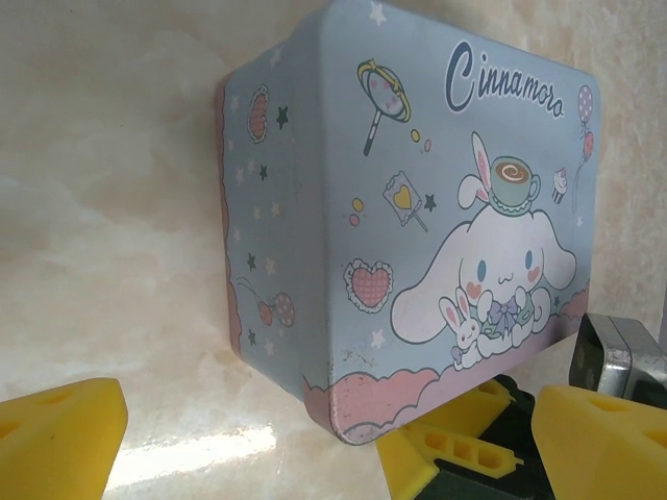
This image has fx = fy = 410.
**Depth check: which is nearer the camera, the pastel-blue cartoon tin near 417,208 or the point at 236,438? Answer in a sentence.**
Of the point at 236,438 and the pastel-blue cartoon tin near 417,208, the one nearer the lens is the pastel-blue cartoon tin near 417,208.

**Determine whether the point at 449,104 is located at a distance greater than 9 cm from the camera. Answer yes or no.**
yes

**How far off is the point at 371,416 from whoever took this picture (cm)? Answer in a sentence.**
The point at 371,416 lies at roughly 12.6 cm from the camera.

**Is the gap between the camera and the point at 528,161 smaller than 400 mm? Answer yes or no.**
yes

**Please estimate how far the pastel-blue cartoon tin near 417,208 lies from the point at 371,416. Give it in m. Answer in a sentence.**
The vector from the pastel-blue cartoon tin near 417,208 to the point at 371,416 has a length of 0.066 m.

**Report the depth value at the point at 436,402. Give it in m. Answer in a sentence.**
The point at 436,402 sits 0.145 m from the camera.

